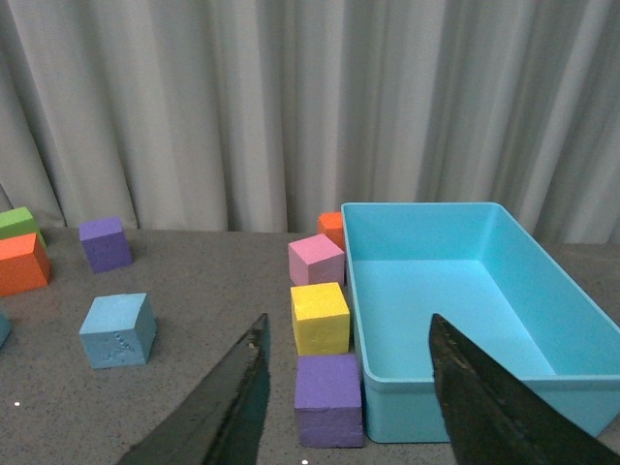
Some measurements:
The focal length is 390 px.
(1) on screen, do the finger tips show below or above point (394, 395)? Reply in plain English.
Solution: In the photo, the finger tips are above point (394, 395).
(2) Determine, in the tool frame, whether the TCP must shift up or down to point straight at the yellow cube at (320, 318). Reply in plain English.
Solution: In the gripper's own frame, the vertical direction toward the yellow cube at (320, 318) is down.
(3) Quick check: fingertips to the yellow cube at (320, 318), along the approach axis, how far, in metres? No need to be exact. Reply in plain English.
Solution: In the pointing direction, the distance still to close between the jaws and the yellow cube at (320, 318) is 0.25m.
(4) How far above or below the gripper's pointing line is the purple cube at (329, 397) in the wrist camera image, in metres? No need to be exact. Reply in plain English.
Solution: In the wrist camera image, the vertical offset of the purple cube at (329, 397) from the gripper's pointing line is 0.22m down.
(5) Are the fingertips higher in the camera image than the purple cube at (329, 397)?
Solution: Yes.
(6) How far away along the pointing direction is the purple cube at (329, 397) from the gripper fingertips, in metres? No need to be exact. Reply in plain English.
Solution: The remaining forward travel before the fingers are even with the purple cube at (329, 397) is 0.15m.
